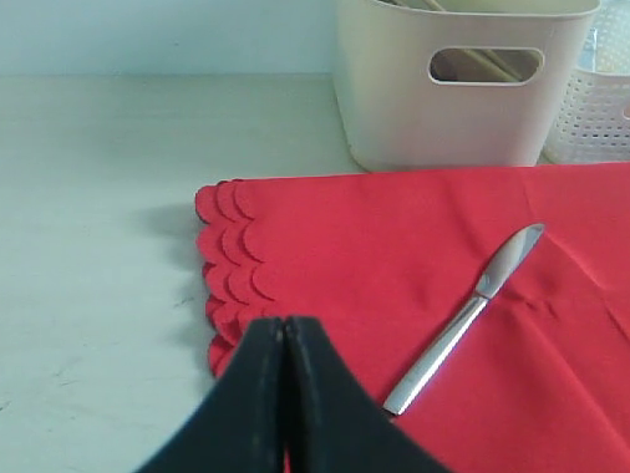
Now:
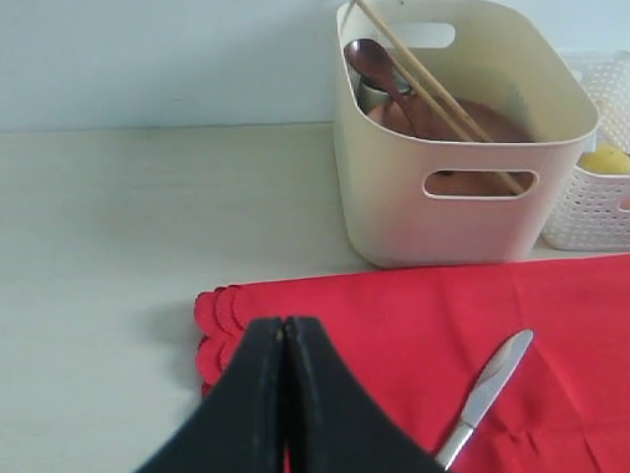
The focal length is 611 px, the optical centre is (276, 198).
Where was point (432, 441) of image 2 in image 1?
[446, 311]
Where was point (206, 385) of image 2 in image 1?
[207, 265]
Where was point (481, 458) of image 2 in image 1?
[498, 322]
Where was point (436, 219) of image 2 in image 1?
[441, 113]
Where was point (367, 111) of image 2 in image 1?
hidden
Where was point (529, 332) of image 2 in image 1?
[540, 225]
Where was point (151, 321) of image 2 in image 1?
[149, 218]
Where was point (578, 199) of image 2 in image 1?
[582, 106]
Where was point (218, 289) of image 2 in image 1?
[220, 183]
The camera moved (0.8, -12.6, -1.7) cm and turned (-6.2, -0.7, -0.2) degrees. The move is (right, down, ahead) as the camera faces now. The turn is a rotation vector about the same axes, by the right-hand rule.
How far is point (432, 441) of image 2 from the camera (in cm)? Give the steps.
In image 1: (446, 311)
Lens distortion: small
With the camera's turn undone = (446, 311) rotated by (6.2, 0.7, 0.2) degrees = (451, 245)
Parallax in y = 245 - 441 = -196 px
Pixels from centre = 245 - 198 = 47 px
Depth = (focal length · move down - pixels from centre · move ahead) / parallax = (611 · (-12.6) - 47 · (-1.7)) / (-196) = (-7698.6 - (-79.9)) / (-196) = -7618.7 / (-196) = 38.9 cm
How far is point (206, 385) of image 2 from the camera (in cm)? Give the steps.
In image 1: (207, 265)
Lens distortion: small
With the camera's turn undone = (207, 265) rotated by (6.2, 0.7, 0.2) degrees = (215, 198)
Parallax in y = 198 - 385 = -187 px
Pixels from centre = 198 - 198 = 0 px
Depth = (focal length · move down - pixels from centre · move ahead) / parallax = (611 · (-12.6) - 0 · (-1.7)) / (-187) = (-7698.6 - 0) / (-187) = -7698.6 / (-187) = 41.2 cm
